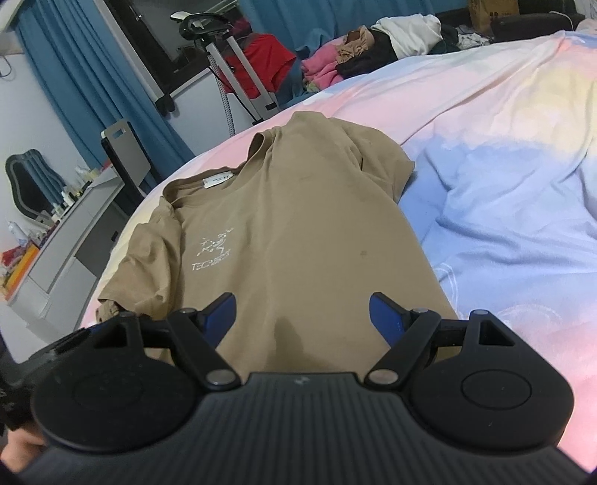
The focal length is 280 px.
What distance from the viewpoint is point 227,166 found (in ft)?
1.562

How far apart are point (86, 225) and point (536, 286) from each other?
1.536 m

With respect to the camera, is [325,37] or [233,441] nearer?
[233,441]

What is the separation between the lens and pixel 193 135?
1.580 meters

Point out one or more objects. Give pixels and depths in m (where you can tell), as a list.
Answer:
- bed (504,149): 0.231 m
- tripod (239,75)
- pale printed logo (213,252): 0.318 m
- tan T-shirt (299,224)

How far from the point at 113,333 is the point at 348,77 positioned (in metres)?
1.182

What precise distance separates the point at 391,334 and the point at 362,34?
1155 millimetres

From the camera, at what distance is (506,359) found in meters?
0.052

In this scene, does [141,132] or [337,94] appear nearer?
[337,94]

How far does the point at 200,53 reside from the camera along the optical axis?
1.369 metres

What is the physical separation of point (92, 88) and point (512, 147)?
2013mm

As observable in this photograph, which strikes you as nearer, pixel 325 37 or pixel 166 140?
pixel 325 37

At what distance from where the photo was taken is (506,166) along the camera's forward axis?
21.6cm

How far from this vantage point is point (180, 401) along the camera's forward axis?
0.149ft

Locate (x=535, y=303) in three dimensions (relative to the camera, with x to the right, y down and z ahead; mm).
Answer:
(151, 46, 129)

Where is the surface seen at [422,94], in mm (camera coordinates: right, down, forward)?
(174, -202, 344)

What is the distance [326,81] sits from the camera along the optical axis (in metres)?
1.086

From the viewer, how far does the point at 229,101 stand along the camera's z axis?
1450 mm
